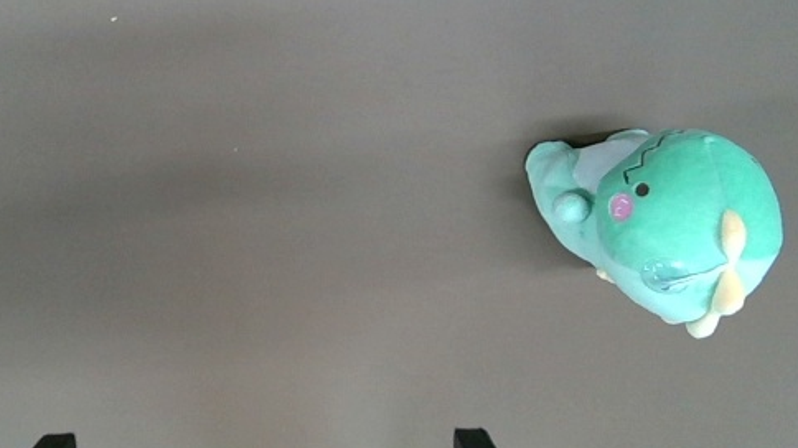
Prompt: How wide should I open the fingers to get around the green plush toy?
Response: Roughly 0.146 m

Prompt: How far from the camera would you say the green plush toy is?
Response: Roughly 0.373 m

